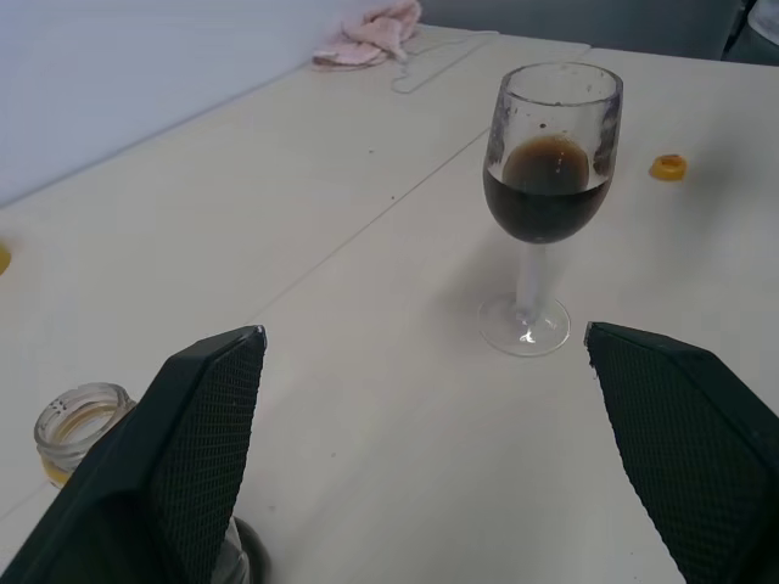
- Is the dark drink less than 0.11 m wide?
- Yes.
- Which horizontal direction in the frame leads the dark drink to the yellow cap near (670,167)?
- Right.
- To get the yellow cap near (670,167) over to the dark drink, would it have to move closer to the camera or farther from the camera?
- Closer.
